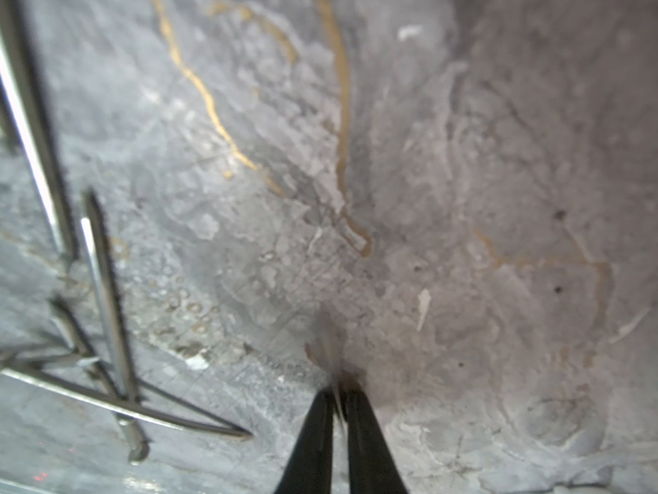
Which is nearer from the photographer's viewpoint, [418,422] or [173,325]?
[173,325]

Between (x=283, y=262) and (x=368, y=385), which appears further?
(x=368, y=385)

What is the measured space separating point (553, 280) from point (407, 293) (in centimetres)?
3.3

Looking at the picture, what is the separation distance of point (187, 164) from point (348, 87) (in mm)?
31

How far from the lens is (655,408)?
0.293 ft

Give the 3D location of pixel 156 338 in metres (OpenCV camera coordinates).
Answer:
(-0.046, 0.023, 0.082)

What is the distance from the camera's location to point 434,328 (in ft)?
0.24

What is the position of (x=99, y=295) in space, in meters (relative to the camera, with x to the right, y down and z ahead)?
(-0.054, 0.011, 0.073)

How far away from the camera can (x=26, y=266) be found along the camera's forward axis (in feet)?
0.23

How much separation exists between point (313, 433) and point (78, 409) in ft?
0.28

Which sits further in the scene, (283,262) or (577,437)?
(577,437)

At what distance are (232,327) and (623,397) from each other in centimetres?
12.2

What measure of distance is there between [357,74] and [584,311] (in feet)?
0.25

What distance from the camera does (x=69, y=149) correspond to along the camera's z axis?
0.178 ft

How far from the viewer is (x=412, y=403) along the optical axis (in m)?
0.09

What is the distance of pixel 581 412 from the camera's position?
93 mm

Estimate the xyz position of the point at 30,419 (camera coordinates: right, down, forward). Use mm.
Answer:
(-104, 57, 110)

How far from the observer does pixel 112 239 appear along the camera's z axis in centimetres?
6.4

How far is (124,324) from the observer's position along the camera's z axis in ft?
0.26

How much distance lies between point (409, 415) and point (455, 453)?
34 mm

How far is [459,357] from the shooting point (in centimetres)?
8.0
